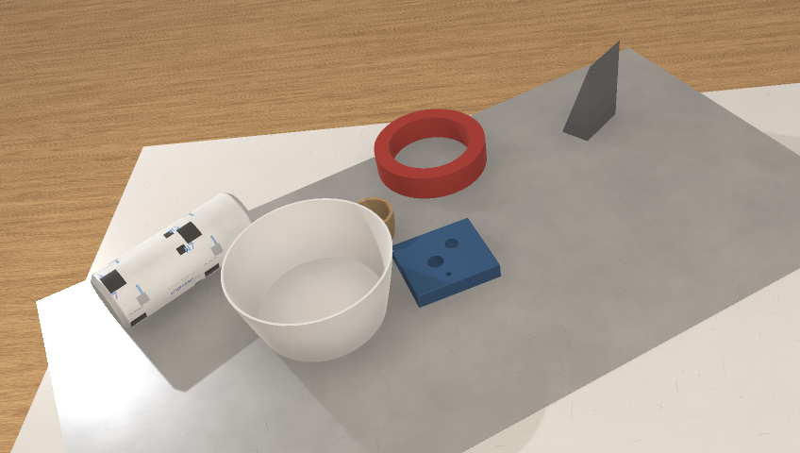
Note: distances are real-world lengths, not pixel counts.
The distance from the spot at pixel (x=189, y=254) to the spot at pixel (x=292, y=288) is 88 mm.
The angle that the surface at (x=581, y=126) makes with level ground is 90°.
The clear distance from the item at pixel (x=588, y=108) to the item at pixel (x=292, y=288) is 231 mm.
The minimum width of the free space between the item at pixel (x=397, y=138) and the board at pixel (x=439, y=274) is 49 mm.
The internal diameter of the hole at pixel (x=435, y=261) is 13 mm.
